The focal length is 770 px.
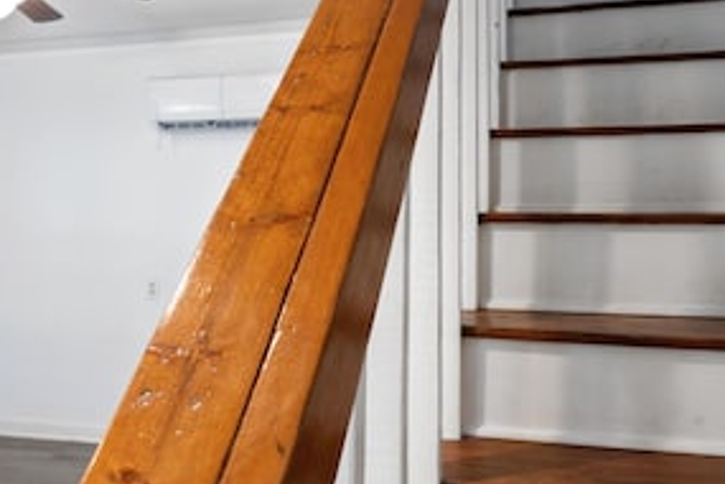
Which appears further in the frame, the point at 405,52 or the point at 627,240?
the point at 627,240

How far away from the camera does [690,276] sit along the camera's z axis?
150 cm

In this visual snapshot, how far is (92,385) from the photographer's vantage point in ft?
14.1

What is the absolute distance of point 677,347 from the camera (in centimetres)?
126

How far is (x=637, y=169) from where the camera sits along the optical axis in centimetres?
171

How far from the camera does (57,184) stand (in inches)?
171

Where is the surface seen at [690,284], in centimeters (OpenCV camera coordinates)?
(64, 8, 150)

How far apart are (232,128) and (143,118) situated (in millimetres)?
532

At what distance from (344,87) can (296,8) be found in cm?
324

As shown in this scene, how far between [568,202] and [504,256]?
305 millimetres

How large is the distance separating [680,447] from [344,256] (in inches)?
38.9

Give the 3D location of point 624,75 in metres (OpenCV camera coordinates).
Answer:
(0.66, -0.42, 1.91)

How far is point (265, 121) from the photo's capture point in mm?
589

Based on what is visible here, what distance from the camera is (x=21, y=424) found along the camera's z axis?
443cm

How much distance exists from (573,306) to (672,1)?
1.07 m

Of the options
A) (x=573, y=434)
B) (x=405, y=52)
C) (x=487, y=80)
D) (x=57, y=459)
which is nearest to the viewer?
(x=405, y=52)

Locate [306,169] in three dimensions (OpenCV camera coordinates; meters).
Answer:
(-0.04, -0.05, 0.55)

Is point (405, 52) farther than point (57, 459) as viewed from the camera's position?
No

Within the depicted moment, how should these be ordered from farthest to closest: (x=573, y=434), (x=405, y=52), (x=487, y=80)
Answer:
(x=487, y=80) > (x=573, y=434) > (x=405, y=52)

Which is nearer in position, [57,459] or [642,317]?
[642,317]

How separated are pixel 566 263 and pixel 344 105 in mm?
1037

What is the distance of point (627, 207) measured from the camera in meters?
1.73

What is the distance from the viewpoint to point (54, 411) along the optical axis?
172 inches
